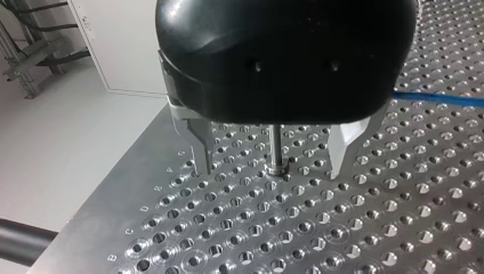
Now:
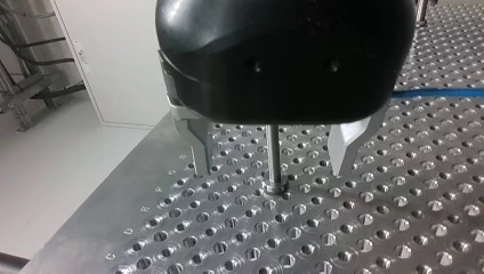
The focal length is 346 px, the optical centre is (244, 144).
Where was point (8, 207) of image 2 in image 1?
[21, 173]
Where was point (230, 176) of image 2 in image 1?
[235, 158]
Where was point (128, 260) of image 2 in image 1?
[145, 235]
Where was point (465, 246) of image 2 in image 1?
[445, 225]
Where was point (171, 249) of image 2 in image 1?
[183, 225]
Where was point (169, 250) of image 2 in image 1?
[181, 226]
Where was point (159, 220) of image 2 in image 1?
[171, 199]
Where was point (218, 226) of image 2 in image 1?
[224, 205]
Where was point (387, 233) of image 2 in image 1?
[376, 213]
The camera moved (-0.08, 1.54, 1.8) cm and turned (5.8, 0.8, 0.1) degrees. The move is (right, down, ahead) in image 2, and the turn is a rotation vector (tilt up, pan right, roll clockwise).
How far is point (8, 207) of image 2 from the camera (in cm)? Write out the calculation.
Match in image 1: (21, 173)
Lens distortion: small
With the camera's turn undone = (21, 173) rotated by (-5.8, -0.8, -0.1) degrees = (11, 210)
Disparity in x = 11 - 8 = 3 px, too small to triangulate
Estimated depth ~ 132.7 cm
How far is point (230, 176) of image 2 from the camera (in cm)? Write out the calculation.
Match in image 1: (235, 158)
Lens distortion: small
With the camera's turn undone = (235, 158) rotated by (-5.8, -0.8, -0.1) degrees = (230, 193)
Disparity in y = 193 - 176 = 17 px
Pixels from centre = 193 - 144 = 49 px
Depth = (focal length * move down - pixels from centre * move ahead) / disparity = (346 * 1.54 - 49 * 1.8) / 17 = (532.84 - 88.2) / 17 = 444.64 / 17 = 26.2 cm
